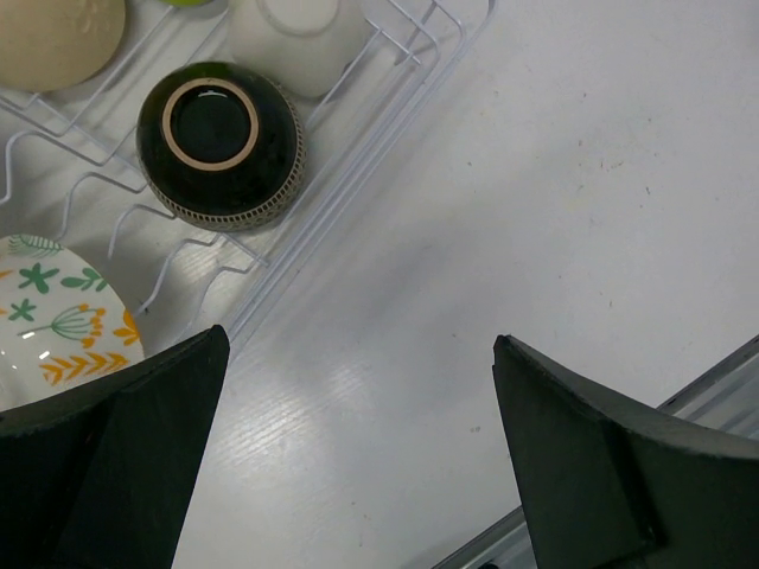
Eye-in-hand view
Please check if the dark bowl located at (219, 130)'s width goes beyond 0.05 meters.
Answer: yes
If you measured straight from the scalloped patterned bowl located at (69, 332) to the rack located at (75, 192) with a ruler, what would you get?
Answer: roughly 0.138 meters
